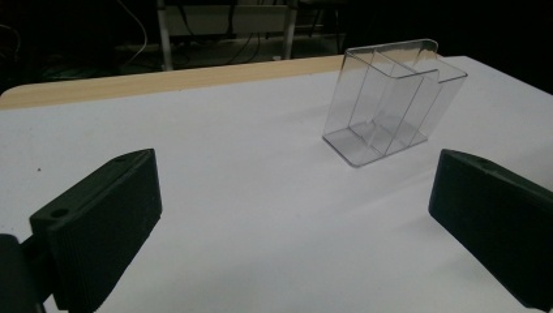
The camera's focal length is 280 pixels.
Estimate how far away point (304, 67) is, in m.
0.505
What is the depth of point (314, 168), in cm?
28.5
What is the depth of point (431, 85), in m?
0.259
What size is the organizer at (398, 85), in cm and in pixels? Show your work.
Actual span ≈ 15.6 cm
Opposite edges: (345, 158), (422, 40)
Span in pixels = √((422 − 345)² + (158 − 40)²) = 141 px
